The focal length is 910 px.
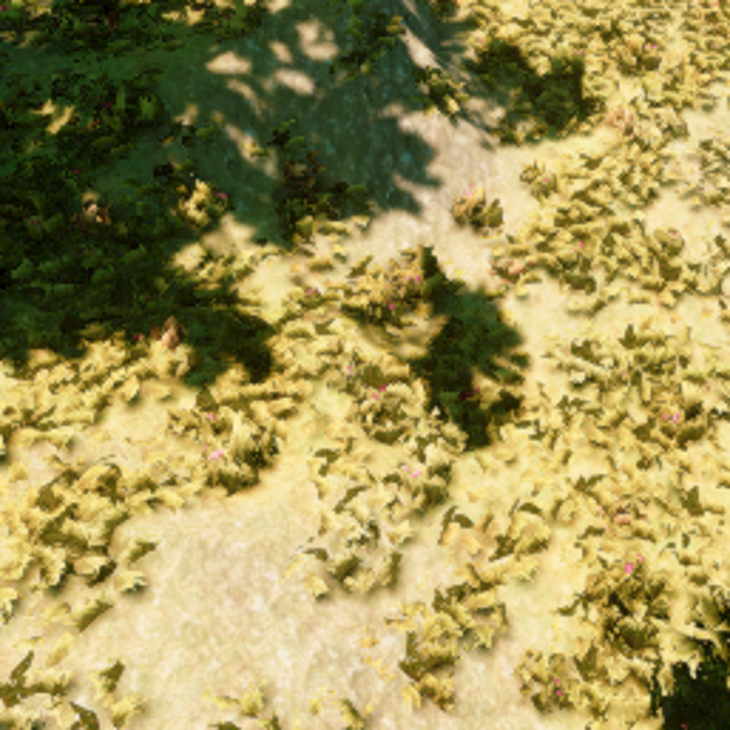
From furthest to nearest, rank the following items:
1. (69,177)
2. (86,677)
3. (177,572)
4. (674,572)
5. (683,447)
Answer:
(69,177), (683,447), (674,572), (177,572), (86,677)

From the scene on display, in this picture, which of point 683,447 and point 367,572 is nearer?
point 367,572

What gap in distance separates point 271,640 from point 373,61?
7071mm

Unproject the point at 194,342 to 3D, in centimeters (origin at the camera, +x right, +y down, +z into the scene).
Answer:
(-157, -31, 960)

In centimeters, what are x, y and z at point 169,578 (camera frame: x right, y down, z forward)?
(-134, 149, 770)

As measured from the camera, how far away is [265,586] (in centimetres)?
795

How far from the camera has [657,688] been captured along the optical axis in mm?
7987

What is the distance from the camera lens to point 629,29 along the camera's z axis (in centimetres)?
1282

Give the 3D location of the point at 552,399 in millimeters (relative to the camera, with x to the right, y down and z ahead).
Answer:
(2062, 346, 9864)

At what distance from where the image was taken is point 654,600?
27.5 feet

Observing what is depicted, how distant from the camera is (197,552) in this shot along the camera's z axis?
7.83 metres

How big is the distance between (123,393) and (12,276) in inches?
68.1

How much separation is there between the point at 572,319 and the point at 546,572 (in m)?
3.01

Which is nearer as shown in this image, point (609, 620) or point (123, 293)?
point (609, 620)

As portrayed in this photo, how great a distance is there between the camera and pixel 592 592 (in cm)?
843

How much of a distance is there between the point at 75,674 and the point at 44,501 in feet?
4.44

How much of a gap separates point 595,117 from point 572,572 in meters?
6.25

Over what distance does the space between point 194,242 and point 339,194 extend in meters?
1.77

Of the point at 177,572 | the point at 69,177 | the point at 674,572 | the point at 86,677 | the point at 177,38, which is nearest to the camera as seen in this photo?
the point at 86,677

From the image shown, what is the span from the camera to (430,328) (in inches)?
408

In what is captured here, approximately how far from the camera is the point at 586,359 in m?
9.97

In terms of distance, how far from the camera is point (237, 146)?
36.7 feet

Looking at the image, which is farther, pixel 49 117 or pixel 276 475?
pixel 49 117
